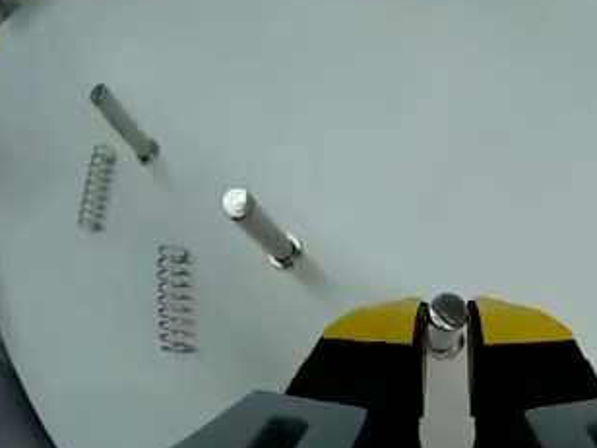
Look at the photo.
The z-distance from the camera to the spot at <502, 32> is 21.8 cm.
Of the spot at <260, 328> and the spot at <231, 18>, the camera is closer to the spot at <260, 328>.
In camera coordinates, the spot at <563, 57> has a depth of 19.9 cm.
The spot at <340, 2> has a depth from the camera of 26.4 cm.
